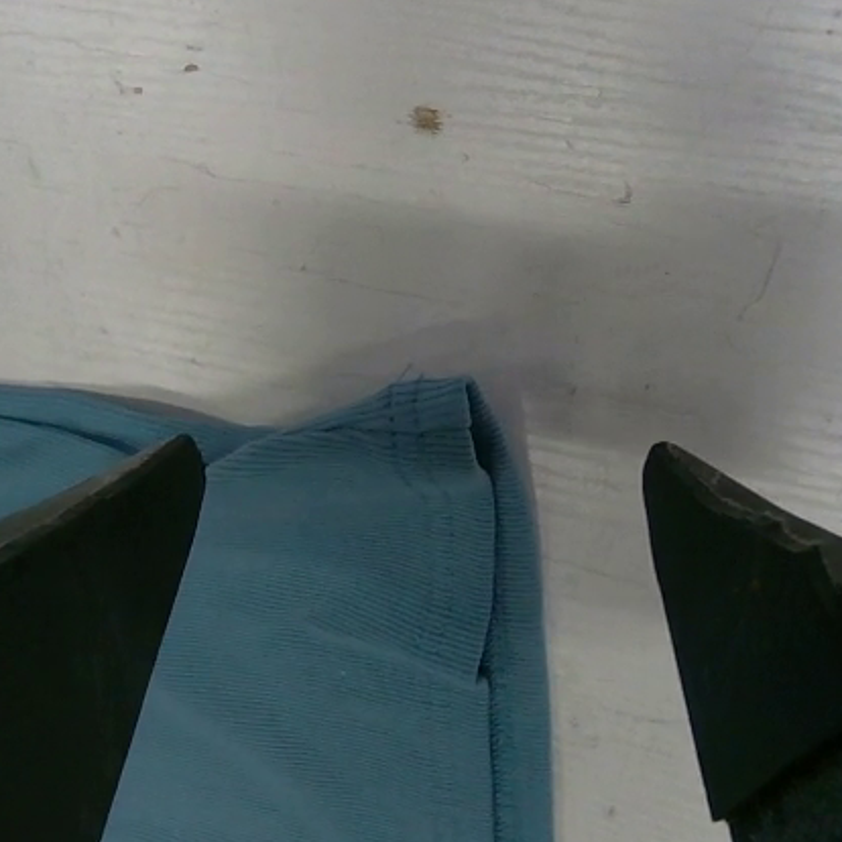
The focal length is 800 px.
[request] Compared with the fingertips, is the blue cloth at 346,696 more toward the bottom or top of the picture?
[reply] bottom
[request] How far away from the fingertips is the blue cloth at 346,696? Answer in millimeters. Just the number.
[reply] 105
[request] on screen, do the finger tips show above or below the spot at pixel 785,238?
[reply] below
